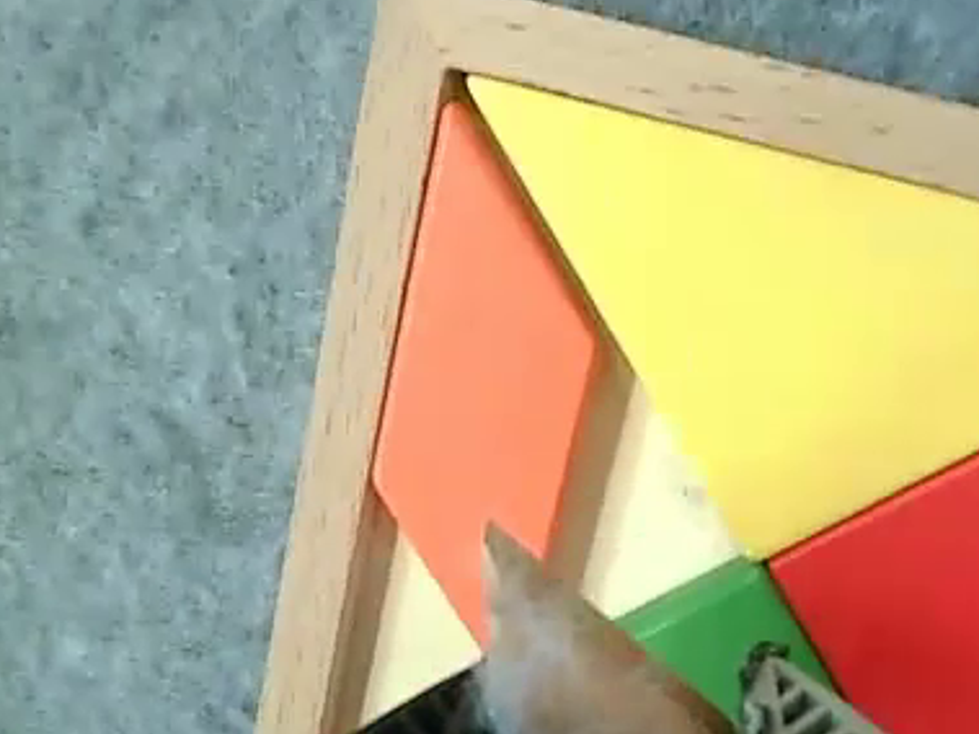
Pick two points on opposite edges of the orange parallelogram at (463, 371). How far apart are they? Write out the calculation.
True size ≈ 2.5 cm
Edges: (394, 357), (591, 397)
Size in pixels = sqrt((591 - 394)^2 + (397 - 357)^2) = 201 px
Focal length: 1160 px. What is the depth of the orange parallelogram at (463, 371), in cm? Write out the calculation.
Distance = focal length * true size / size in pixels = 1160 * 2.5 / 201 = 14.4 cm
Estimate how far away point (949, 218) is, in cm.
13.0
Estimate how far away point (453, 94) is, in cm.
13.8
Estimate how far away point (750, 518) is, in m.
0.143
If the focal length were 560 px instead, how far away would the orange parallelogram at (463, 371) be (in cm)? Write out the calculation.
Distance = focal length * true size / size in pixels = 560 * 2.5 / 201 = 7.0 cm
